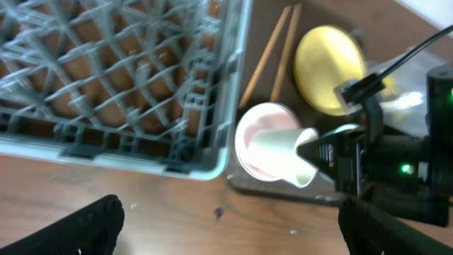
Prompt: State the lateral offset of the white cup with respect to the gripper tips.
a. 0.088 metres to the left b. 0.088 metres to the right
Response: b.

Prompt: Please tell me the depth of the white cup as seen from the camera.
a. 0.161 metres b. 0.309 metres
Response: b.

